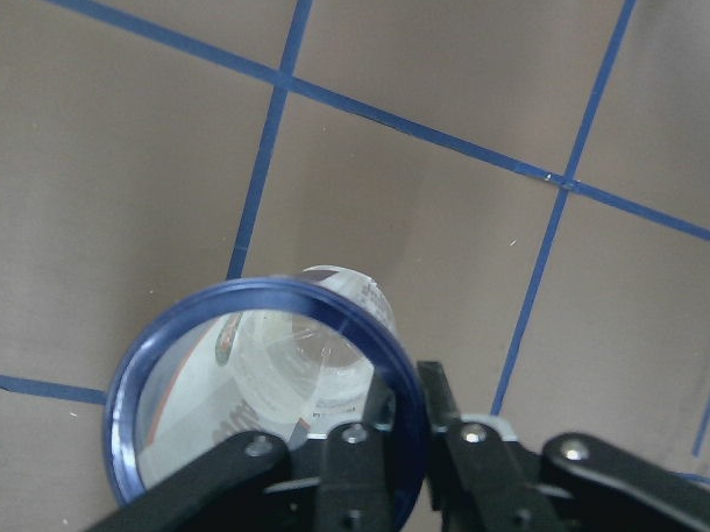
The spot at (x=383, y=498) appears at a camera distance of 9cm.
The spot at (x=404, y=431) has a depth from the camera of 14cm.
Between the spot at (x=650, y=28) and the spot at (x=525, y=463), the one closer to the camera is the spot at (x=525, y=463).
